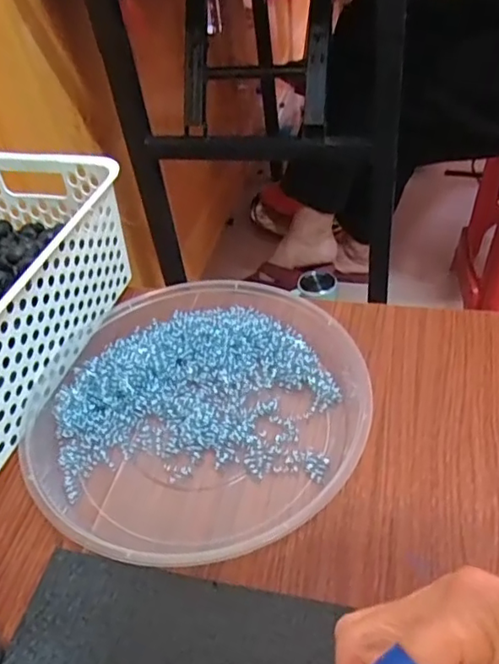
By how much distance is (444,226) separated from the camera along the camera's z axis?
4.983ft

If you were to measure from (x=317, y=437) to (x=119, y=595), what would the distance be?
16.1cm

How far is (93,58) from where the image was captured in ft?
2.485

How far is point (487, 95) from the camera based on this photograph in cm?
79.7

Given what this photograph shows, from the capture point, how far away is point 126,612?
1.057 feet

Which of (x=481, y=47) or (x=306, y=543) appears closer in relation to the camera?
(x=306, y=543)

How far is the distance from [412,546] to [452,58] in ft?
2.136

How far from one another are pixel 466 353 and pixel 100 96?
623 millimetres

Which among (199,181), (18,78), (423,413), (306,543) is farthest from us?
(199,181)

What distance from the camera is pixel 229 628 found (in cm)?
31.1

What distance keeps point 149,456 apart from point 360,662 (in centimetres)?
21.3

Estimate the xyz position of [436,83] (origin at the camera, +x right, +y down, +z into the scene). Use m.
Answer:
(0.258, -0.342, 0.800)

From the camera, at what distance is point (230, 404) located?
421 millimetres

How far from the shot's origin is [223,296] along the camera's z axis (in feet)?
1.592

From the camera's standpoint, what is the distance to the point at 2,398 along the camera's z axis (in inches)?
15.29

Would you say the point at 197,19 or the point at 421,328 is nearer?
the point at 421,328

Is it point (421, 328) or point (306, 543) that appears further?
point (421, 328)

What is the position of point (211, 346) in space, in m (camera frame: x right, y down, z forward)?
(-0.030, 0.011, 0.454)

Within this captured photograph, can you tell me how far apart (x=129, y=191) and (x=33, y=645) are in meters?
0.717

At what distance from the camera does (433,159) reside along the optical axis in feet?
3.334

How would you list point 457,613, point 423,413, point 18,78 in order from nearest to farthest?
point 457,613 → point 423,413 → point 18,78

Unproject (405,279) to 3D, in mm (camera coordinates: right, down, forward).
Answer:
(348, -116, 1295)

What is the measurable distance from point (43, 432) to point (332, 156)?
0.546 meters
